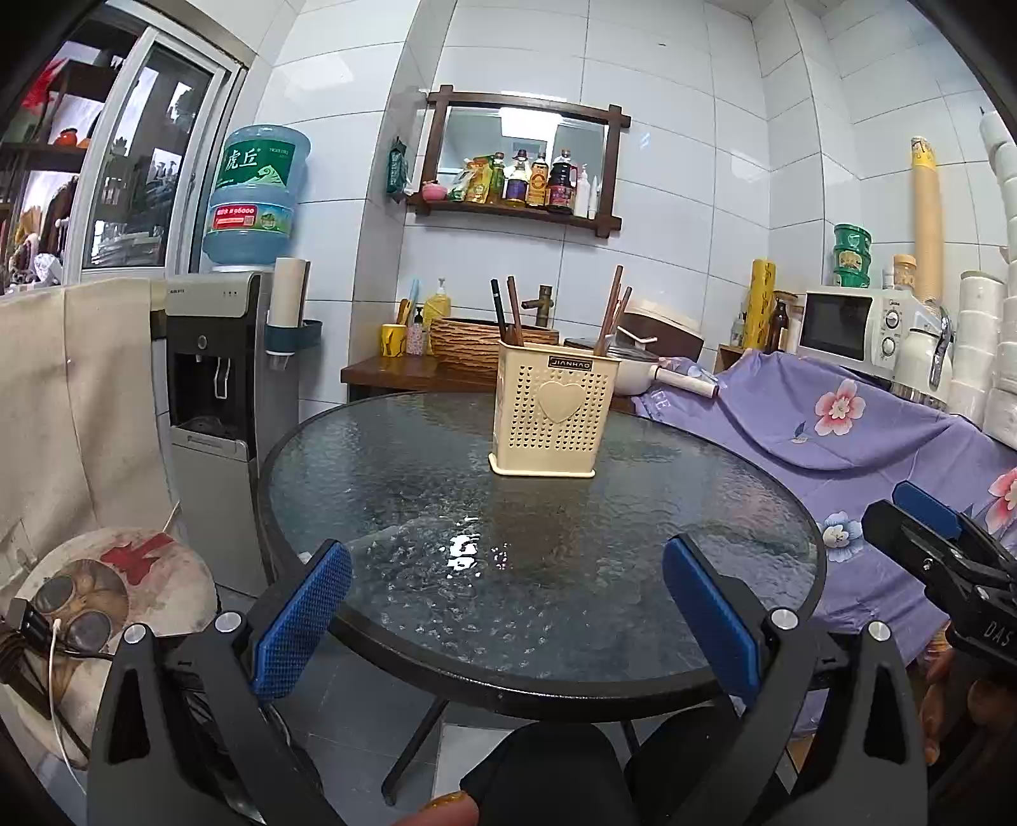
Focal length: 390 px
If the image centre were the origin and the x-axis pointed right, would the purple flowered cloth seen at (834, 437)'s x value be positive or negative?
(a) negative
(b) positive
b

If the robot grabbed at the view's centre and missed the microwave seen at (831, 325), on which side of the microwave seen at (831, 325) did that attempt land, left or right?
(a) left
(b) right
a

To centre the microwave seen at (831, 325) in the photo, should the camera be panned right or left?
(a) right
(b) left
a

